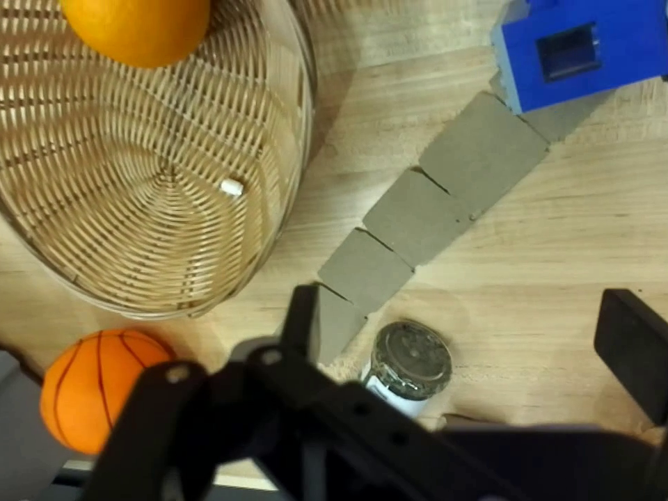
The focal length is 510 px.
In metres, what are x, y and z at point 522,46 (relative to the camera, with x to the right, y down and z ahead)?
(0.065, -0.071, 0.173)

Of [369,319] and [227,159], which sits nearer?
[227,159]

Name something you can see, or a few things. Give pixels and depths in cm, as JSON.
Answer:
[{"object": "cardboard strip", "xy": [420, 215], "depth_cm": 27.4}, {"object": "blue toy", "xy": [589, 58], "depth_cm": 17.1}]

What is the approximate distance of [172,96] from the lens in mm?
277

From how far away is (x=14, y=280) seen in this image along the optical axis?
1.367ft

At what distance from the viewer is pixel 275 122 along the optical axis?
267mm

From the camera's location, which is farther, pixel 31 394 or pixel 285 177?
pixel 31 394

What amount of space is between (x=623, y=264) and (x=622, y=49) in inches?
5.23

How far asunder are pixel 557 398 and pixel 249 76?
10.51 inches

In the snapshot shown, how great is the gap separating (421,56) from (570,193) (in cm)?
9.9

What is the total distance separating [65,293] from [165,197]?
6.01 inches

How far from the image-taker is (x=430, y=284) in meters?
0.30

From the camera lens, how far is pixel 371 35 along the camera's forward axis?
237mm

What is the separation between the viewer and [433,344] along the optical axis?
31.0 cm

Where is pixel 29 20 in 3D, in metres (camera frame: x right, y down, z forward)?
(-0.139, -0.106, 0.244)

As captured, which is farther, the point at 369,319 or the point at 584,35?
the point at 369,319

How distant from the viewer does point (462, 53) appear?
0.23m

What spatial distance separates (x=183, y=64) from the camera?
0.27m
